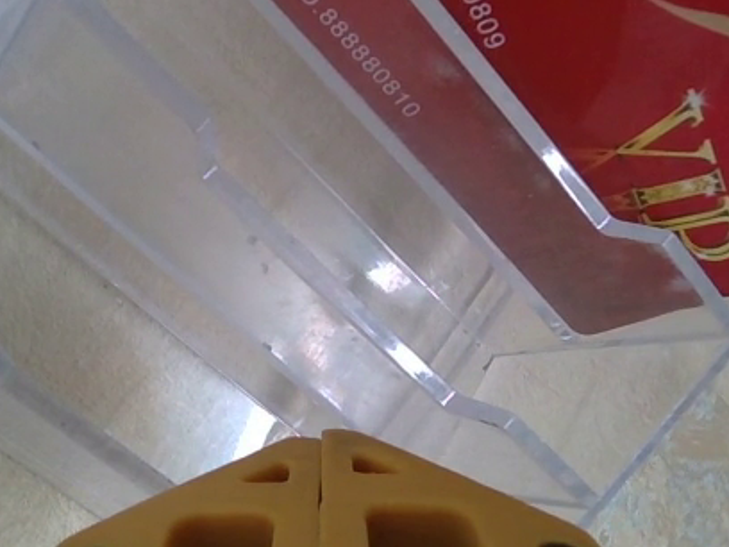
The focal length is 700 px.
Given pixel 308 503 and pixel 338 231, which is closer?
pixel 308 503

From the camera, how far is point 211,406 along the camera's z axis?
13.0 centimetres

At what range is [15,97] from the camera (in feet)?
0.352

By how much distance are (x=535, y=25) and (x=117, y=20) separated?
71mm

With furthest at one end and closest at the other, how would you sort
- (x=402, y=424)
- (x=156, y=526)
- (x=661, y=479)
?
(x=661, y=479)
(x=402, y=424)
(x=156, y=526)

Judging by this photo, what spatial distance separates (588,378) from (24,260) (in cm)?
13.0

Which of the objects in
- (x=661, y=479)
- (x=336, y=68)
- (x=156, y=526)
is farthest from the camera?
(x=661, y=479)

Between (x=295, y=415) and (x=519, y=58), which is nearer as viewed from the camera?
(x=519, y=58)

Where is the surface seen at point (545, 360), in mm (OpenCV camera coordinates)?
(42, 20, 168)

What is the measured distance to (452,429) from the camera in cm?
15.8

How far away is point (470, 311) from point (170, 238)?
0.068 metres

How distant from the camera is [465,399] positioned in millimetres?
159

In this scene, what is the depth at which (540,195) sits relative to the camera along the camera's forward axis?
0.105 meters

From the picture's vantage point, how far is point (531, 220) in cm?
10.9

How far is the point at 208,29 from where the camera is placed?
4.77 inches

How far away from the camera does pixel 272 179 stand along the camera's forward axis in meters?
0.131

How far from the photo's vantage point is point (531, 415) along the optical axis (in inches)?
6.63

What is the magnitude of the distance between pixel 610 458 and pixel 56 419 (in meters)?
0.132

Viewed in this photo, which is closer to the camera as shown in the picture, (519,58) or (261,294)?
(519,58)

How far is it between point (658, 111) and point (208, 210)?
0.248 ft

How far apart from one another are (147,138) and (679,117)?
83 mm

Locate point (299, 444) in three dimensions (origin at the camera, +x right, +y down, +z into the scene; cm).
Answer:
(-0.8, 2.1, 8.9)

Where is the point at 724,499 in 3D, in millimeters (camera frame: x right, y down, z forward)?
(99, 62, 205)
